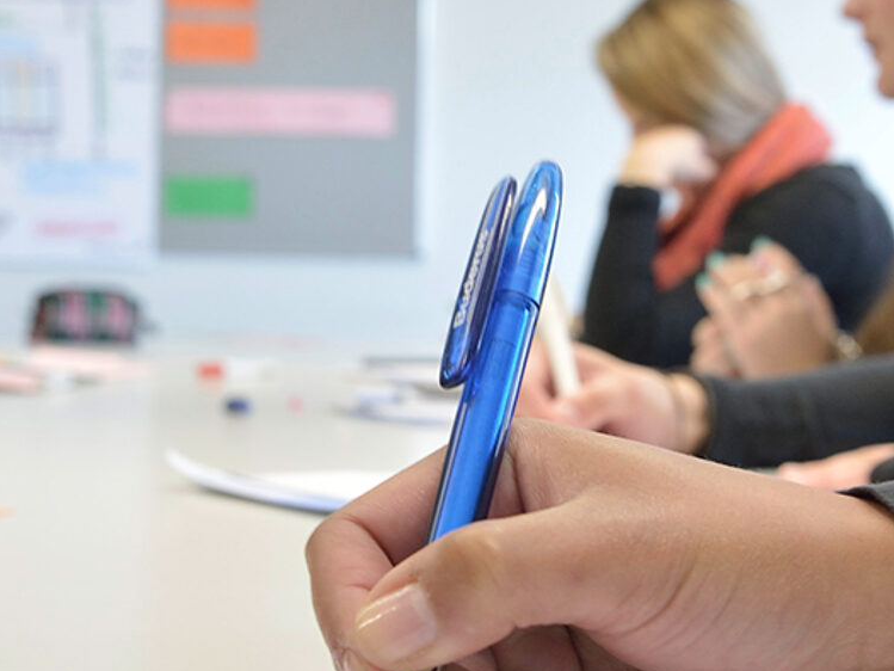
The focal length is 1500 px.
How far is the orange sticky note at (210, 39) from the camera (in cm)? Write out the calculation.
Edges: (165, 41), (257, 43)
Real span ≈ 22.9 cm
Span in pixels = √((257 − 165)² + (43 − 41)²) = 92 px
Distance from the camera = focal length × real span / span in pixels = 1500 × 22.9 / 92 = 373.4 cm
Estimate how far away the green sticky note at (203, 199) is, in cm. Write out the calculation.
Edges: (162, 197), (255, 197)
Real span ≈ 23.1 cm
Span in pixels = 255 − 162 = 93 px
Distance from the camera = focal length × real span / span in pixels = 1500 × 23.1 / 93 = 372.6 cm
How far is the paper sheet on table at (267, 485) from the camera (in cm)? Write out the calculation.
Edges: (164, 456), (387, 479)
Real span ≈ 12.2 cm
Span in pixels = √((387 − 164)² + (479 − 456)²) = 224 px
Distance from the camera = focal length × real span / span in pixels = 1500 × 12.2 / 224 = 81.7 cm
